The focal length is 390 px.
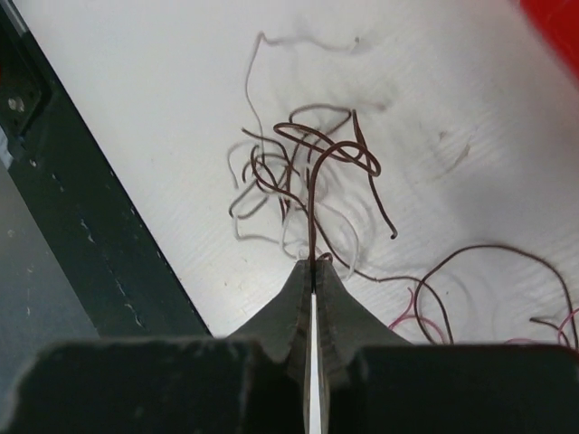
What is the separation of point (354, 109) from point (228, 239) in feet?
0.44

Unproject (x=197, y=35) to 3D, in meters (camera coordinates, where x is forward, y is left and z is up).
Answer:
(0.283, 0.065, 0.129)

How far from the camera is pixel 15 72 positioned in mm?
387

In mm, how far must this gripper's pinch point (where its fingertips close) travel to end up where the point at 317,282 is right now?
34

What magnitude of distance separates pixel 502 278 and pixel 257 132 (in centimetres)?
17.9

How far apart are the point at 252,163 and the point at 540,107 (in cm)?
17.7

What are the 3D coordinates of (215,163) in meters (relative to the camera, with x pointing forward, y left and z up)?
(0.293, 0.054, 0.040)

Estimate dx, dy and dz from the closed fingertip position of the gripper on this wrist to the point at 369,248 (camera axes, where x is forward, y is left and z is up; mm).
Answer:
(94, -41, 0)

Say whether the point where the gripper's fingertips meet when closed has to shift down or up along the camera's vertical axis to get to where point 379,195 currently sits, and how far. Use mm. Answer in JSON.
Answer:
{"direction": "up", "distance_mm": 32}

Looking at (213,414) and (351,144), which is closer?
(213,414)

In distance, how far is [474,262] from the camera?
0.21 metres

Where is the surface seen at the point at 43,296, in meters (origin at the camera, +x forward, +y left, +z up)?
(0.441, 0.266, -0.086)

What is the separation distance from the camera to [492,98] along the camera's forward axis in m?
0.20

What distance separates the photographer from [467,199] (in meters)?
0.21

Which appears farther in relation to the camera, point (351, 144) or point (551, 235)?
point (351, 144)

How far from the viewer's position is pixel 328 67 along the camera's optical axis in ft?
0.78

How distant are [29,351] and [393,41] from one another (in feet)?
1.70

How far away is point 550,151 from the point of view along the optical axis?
18.7cm

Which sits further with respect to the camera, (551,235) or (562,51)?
(551,235)

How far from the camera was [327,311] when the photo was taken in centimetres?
9.2

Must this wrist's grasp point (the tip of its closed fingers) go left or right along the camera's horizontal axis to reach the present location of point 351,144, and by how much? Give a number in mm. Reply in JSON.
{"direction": "right", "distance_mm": 28}

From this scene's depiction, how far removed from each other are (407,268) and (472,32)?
0.14 metres

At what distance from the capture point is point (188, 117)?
299mm

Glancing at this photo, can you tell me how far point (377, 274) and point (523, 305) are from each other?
0.273 feet

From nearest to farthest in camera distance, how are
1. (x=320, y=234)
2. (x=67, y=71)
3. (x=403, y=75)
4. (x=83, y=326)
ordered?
(x=403, y=75)
(x=320, y=234)
(x=67, y=71)
(x=83, y=326)

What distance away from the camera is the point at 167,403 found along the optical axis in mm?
31

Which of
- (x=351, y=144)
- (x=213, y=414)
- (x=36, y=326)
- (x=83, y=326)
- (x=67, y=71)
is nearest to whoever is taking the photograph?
(x=213, y=414)
